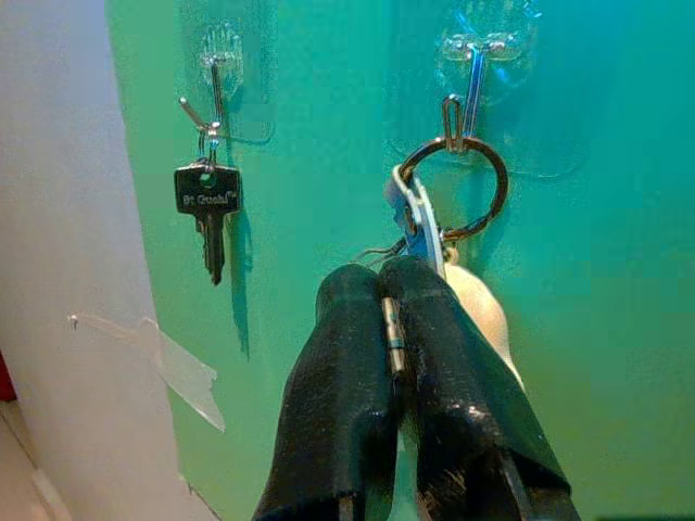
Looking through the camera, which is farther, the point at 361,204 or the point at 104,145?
the point at 104,145

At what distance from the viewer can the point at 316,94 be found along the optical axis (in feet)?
0.466

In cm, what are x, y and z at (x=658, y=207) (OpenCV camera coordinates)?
(6.6, -1.0, 9.3)

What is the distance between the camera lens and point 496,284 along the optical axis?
0.119 meters

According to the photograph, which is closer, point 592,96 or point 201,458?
point 592,96

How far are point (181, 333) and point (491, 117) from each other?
217 mm

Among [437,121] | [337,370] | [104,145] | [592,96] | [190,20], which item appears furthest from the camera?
[104,145]

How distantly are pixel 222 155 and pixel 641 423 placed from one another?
167 mm

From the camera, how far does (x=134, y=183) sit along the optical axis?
0.246 metres

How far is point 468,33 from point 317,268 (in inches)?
3.65

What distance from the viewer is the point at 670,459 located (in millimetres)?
105

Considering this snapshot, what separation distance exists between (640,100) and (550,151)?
0.77 inches

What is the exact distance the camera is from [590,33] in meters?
0.092

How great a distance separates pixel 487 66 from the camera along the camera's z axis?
10.6 cm

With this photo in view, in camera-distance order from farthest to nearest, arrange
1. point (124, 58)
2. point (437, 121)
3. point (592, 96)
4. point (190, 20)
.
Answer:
1. point (124, 58)
2. point (190, 20)
3. point (437, 121)
4. point (592, 96)

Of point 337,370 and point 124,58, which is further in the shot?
point 124,58

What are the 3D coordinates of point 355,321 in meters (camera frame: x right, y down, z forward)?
(0.001, 0.011, 0.072)

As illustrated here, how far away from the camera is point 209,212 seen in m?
0.179

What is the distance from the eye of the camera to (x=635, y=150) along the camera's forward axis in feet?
0.304

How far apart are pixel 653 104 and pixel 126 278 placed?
301mm

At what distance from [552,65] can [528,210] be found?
33 mm

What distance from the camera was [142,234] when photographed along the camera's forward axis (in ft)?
0.849

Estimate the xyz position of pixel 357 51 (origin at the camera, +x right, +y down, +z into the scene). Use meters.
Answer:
(0.003, -0.060, 0.128)
